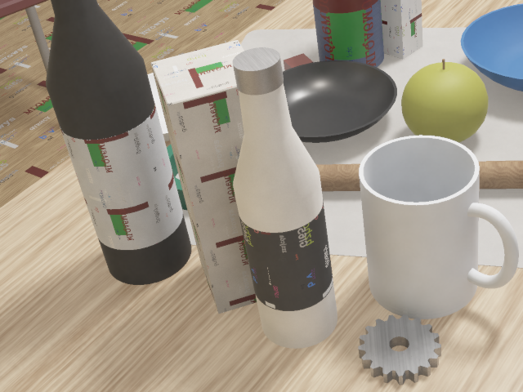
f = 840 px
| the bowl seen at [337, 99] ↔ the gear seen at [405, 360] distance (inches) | 15 |
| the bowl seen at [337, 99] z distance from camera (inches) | 36 |
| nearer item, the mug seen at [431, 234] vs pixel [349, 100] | mug seen at [431, 234] |
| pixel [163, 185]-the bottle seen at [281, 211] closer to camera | bottle seen at [281, 211] |
